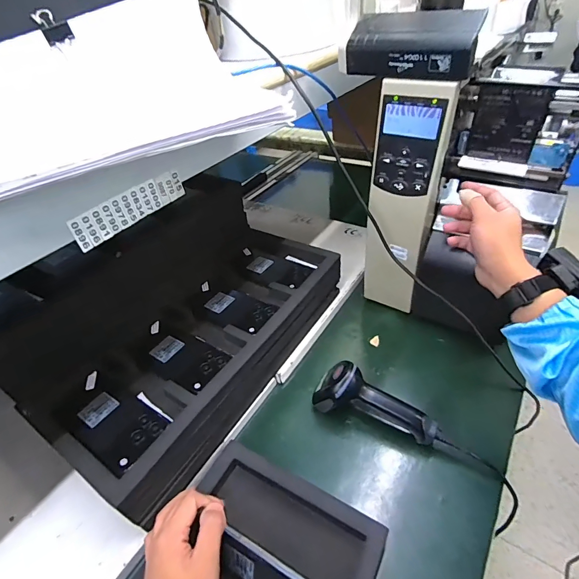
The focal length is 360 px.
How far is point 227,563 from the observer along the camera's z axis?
14.80 inches

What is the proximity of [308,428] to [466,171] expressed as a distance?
1.460 feet

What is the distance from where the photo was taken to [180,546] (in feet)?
1.10

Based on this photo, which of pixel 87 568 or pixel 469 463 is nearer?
pixel 87 568

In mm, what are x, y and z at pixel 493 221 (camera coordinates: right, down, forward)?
(257, -86, 449)

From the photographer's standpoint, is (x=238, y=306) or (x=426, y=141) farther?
(x=238, y=306)

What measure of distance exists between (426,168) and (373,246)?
0.540 ft

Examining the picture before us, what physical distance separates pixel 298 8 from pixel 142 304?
51.1 cm

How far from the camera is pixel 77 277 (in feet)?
1.79

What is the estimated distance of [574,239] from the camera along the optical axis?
192.8cm

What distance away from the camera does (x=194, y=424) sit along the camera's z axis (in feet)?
1.41

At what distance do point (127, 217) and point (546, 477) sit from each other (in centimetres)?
131.1

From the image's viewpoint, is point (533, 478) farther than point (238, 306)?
Yes

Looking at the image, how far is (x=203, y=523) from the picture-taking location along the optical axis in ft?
1.16

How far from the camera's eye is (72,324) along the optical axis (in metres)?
0.53

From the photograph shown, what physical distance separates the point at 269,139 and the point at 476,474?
133.0 centimetres

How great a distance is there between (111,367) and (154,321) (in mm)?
93

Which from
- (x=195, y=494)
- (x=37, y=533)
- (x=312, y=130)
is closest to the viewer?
(x=195, y=494)

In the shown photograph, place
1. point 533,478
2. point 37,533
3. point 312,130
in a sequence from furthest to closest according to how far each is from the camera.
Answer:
point 312,130
point 533,478
point 37,533

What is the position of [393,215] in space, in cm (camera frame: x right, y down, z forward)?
(15.8, -11.2, 54.3)

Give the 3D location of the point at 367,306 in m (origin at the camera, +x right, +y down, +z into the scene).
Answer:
(0.153, 0.034, 0.698)

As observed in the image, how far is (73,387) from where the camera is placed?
0.48 m

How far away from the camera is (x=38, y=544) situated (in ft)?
1.41
